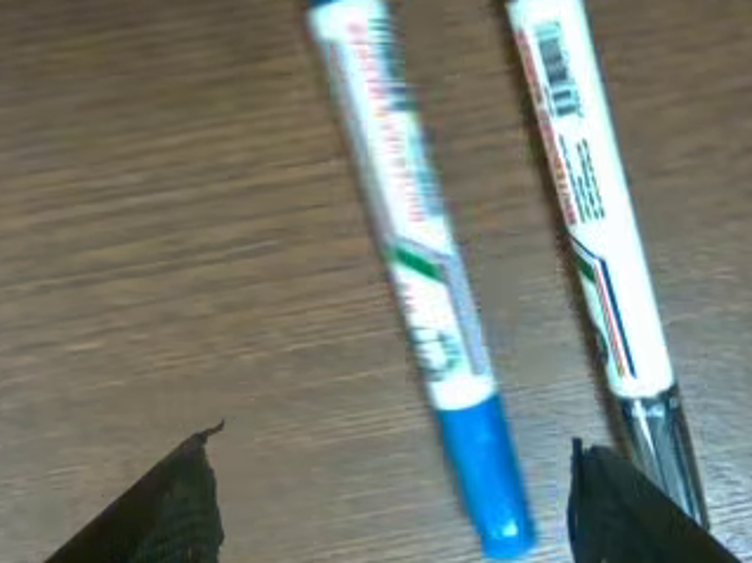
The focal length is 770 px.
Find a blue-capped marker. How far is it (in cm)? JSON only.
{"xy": [350, 12], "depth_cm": 16.7}
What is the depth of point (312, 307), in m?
0.19
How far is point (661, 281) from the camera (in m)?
0.19
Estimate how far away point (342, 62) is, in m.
0.17
